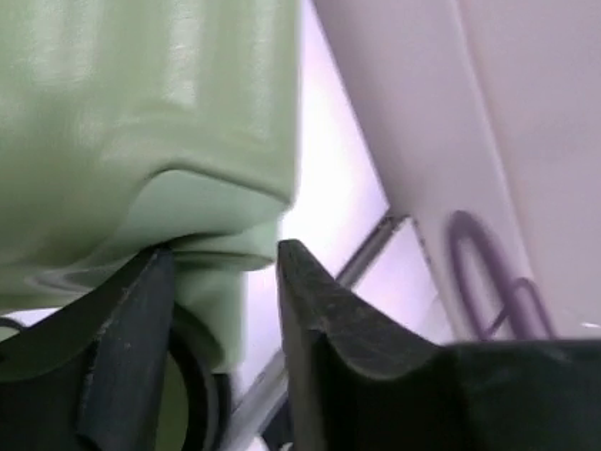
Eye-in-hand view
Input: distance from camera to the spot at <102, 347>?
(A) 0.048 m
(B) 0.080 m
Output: (B)
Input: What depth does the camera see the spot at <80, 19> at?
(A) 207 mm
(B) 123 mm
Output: (B)
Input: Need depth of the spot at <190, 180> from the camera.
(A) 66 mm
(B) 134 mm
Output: (B)
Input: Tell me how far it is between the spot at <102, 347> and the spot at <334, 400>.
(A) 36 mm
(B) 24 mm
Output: (A)
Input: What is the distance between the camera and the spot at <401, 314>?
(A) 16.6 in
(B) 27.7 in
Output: (B)
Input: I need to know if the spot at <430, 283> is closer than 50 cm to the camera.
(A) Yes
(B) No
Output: (B)
